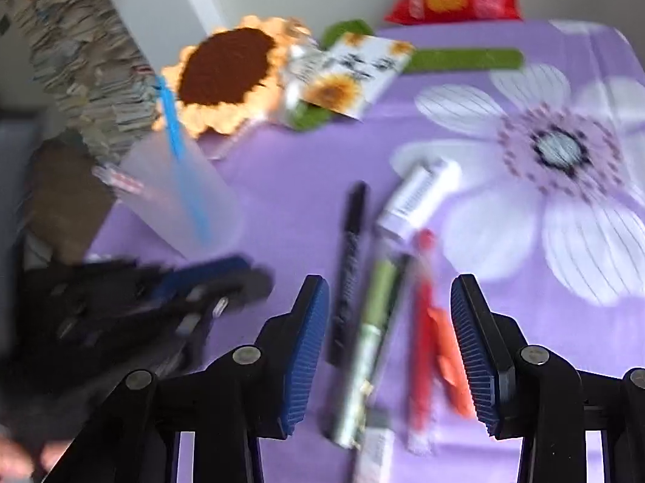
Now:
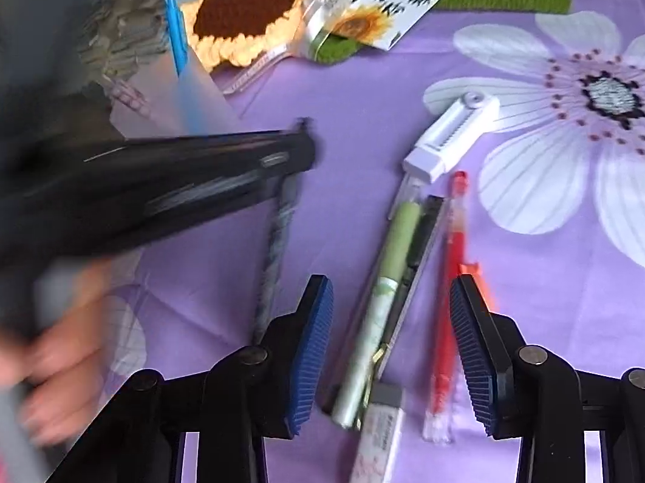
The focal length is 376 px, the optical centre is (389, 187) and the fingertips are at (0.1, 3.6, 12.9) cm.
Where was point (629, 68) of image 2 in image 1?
[577, 119]
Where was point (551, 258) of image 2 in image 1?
[506, 299]
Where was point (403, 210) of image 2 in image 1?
[378, 267]
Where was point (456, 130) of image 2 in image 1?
[420, 194]
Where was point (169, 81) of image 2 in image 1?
[164, 158]
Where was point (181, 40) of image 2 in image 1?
[174, 122]
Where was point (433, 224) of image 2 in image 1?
[404, 278]
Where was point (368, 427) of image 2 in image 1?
[364, 447]
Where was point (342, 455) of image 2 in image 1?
[344, 472]
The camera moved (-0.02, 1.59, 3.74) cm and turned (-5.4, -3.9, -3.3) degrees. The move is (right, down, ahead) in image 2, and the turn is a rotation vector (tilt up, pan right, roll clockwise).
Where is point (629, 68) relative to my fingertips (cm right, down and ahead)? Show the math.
Same point in image 1: (577, 119)
Lens distortion: too large to triangulate
Depth ~ 22.9 cm
Right of the camera ~ 18.0 cm
Down from the camera ~ -8.9 cm
From the fingertips = (right, down, depth) - fingertips = (18.0, -8.9, 22.9) - (0.1, 3.6, 12.9) = (17.9, -12.5, 10.0) cm
Between the fingers? no
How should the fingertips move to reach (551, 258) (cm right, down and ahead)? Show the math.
Same point in image 1: (506, 299)
Lens distortion: too large to triangulate
Depth ~ 17.4 cm
Right of the camera ~ 8.2 cm
Down from the camera ~ 3.5 cm
From the fingertips = (right, down, depth) - fingertips = (8.2, 3.5, 17.4) - (0.1, 3.6, 12.9) = (8.1, -0.1, 4.5) cm
Between the fingers? no
